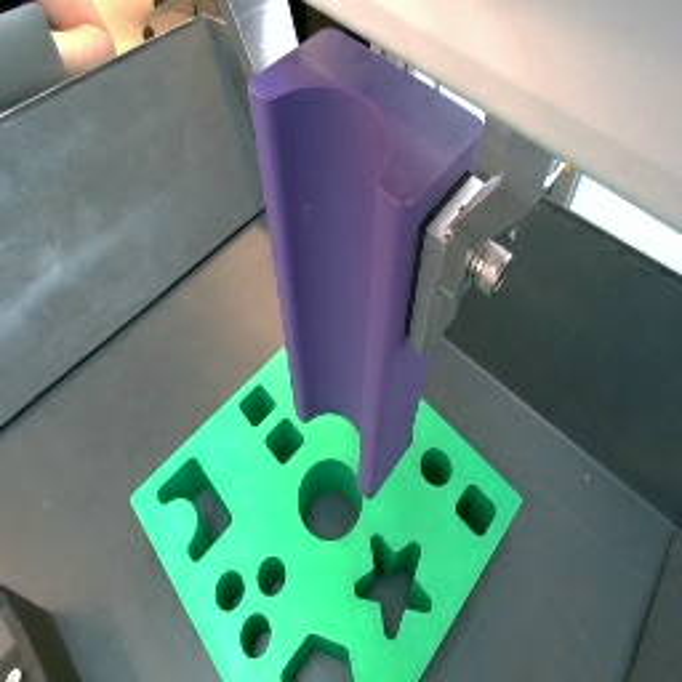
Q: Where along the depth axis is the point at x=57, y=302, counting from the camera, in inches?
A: About 18 in from the camera.
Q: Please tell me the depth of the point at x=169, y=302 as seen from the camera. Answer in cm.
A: Maybe 51 cm.
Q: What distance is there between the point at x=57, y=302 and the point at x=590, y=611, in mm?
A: About 567 mm.
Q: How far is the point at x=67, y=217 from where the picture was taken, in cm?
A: Roughly 47 cm.
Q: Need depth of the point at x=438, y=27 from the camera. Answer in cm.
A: 7 cm, roughly.
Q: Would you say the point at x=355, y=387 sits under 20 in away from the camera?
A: Yes.
